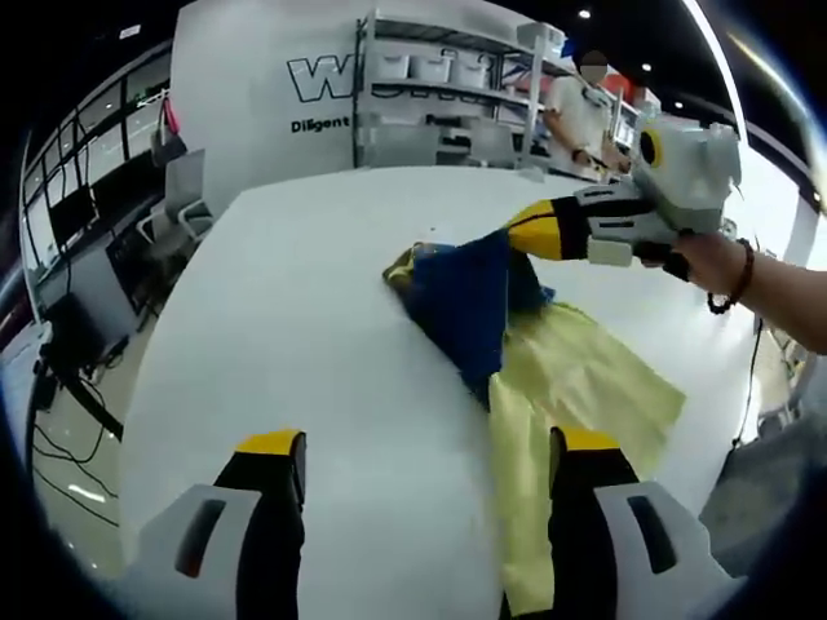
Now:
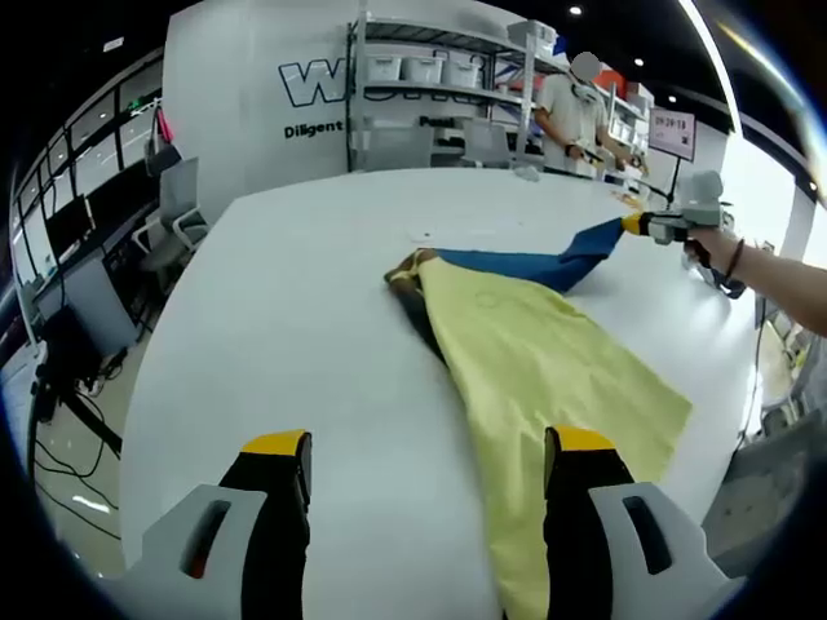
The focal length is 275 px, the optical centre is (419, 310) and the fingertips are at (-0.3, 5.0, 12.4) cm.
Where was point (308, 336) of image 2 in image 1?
[309, 328]
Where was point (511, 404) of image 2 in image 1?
[509, 396]
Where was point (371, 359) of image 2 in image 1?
[370, 352]
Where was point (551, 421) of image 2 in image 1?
[551, 414]
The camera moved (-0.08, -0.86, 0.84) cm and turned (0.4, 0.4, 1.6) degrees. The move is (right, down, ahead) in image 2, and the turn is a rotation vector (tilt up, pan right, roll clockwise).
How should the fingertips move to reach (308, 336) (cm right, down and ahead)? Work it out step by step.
Match in image 1: (309, 328)
Lens distortion: small
Without the rotation = (309, 328) rotated by (-0.4, -0.4, -1.6) degrees = (307, 333)
Shift in y = 333 - 336 = -3 px, too small to triangulate
Estimated depth ≈ 28.0 cm
Right of the camera ≈ -12.1 cm
Down from the camera ≈ 2.9 cm
Offset = (right, down, depth) - fingertips = (-12.1, 2.9, 28.0) - (-0.3, 5.0, 12.4) = (-11.8, -2.1, 15.6) cm
Is that point where the fingertips would close? no
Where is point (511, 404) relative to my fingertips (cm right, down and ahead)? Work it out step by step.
Match in image 1: (509, 396)
Lens distortion: too large to triangulate
Estimated depth ≈ 21.6 cm
Right of the camera ≈ 7.8 cm
Down from the camera ≈ 8.1 cm
Offset = (right, down, depth) - fingertips = (7.8, 8.1, 21.6) - (-0.3, 5.0, 12.4) = (8.1, 3.1, 9.2) cm
Is that point where the fingertips would close? no
